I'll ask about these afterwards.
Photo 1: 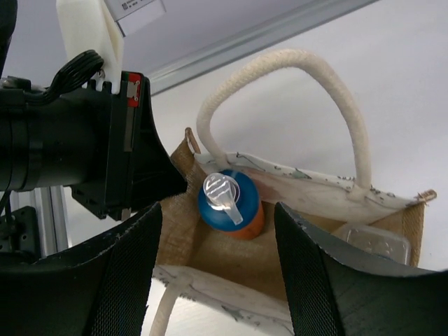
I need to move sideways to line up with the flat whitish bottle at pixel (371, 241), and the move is 10.7 centimeters to the right.
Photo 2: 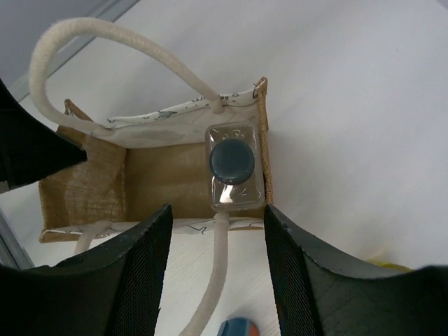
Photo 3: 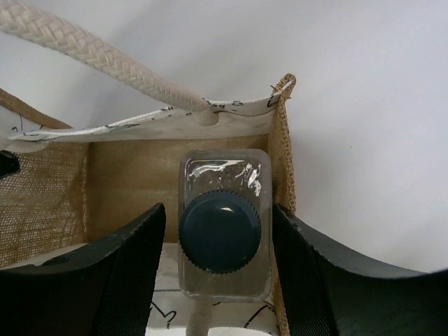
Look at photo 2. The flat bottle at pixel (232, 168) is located 6.2 centimeters from the end effector's fingertips.
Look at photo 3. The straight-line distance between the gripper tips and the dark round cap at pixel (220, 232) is 3.5 centimeters.
